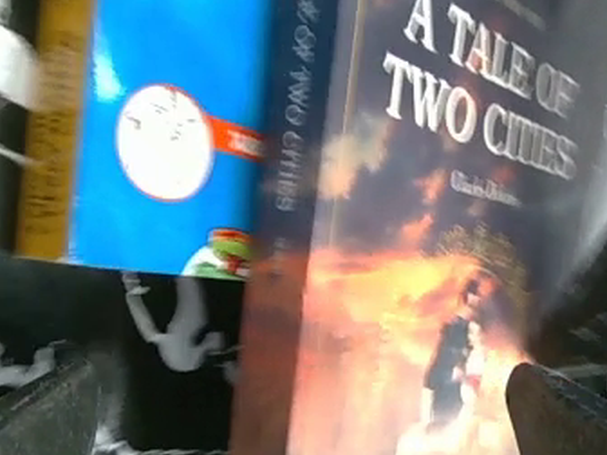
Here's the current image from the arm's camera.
Guess how far the spot at (143,181) is from the lens. Measure in centimeters. Digits only. -> 14.1
Find out if the spot at (31,40) is farther than 28cm from the camera
Yes or no? -> no
Is the spot at (306,273) less than 6.5cm from the camera? Yes or no? -> no
